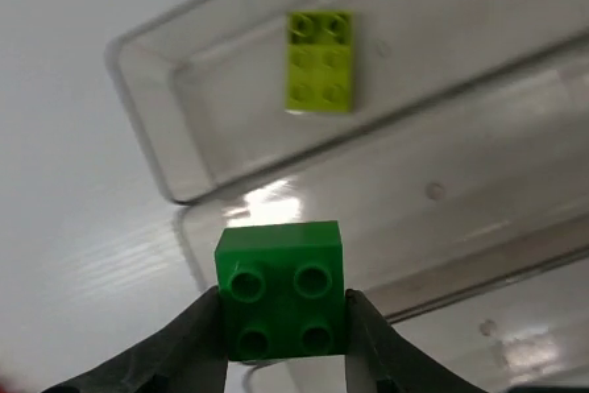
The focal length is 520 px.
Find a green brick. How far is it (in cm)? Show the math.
Pixel: (278, 272)
Edges: (276, 226), (286, 357)
Apparent size = √((286 − 276)² + (357 − 226)²) = 131 px
True size ≈ 3.5 cm
Depth = focal length × true size / apparent size = 520 × 3.5 / 131 = 13.9 cm
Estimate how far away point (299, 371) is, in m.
0.296
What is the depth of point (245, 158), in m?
0.284
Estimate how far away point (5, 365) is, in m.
0.326
